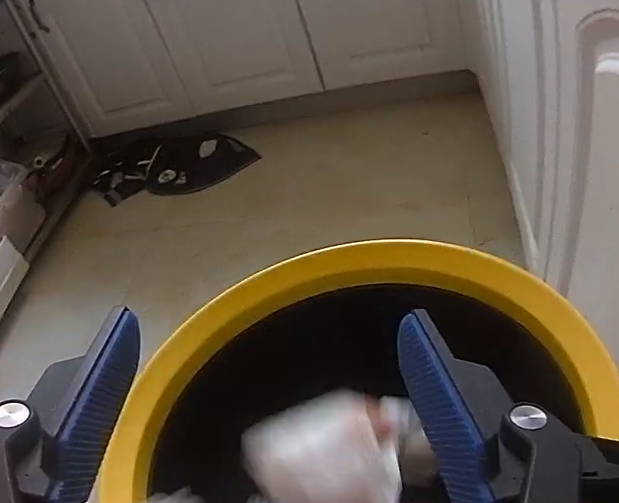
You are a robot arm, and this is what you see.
Looking through the camera, pixel (328, 179) is about 4 feet away.
Between pixel (191, 212) and pixel (544, 94), the one that lies farther from the camera is pixel (191, 212).
The camera sees pixel (110, 83) at a depth of 5 feet.
